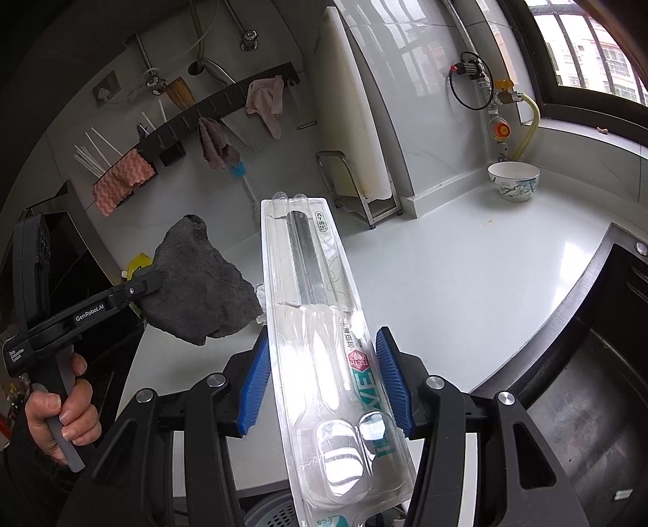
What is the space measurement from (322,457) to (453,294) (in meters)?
0.267

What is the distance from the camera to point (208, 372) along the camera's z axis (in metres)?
0.339

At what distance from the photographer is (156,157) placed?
1.458 ft

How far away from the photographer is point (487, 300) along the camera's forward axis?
252 mm

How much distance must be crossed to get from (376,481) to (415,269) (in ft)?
1.039

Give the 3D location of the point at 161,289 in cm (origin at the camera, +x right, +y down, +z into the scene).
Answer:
(-15.9, 1.2, 20.4)

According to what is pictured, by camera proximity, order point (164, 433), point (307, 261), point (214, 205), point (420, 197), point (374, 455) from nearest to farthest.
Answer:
1. point (164, 433)
2. point (374, 455)
3. point (307, 261)
4. point (420, 197)
5. point (214, 205)

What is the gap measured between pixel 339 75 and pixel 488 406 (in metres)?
0.474

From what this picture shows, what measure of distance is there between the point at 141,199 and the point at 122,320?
36.4cm

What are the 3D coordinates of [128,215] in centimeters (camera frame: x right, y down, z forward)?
(-54.7, -16.9, 51.5)

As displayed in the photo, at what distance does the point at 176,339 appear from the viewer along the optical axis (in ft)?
1.504

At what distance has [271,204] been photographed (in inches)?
6.57

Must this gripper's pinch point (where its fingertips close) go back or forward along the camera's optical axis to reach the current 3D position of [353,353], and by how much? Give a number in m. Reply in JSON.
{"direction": "back", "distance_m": 0.023}

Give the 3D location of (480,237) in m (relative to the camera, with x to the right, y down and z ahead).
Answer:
(0.248, -0.062, 0.340)

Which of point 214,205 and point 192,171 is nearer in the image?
point 192,171

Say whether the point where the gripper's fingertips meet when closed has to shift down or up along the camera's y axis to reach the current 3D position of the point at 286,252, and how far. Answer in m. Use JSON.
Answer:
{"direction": "up", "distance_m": 0.050}

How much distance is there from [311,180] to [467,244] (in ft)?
1.426

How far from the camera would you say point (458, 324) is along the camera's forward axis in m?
0.248

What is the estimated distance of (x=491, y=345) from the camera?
8.18 inches

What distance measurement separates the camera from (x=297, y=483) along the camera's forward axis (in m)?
0.066

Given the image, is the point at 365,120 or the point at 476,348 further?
the point at 365,120

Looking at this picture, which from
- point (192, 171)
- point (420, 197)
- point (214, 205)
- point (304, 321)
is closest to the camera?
point (304, 321)

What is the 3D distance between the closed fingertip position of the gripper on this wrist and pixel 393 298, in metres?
0.214

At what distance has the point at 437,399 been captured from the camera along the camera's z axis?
0.067 metres

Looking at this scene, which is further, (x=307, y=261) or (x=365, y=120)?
(x=365, y=120)

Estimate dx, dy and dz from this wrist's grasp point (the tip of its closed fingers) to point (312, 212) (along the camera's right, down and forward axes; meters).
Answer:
(-0.010, -0.080, 0.036)

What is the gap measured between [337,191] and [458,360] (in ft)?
1.692
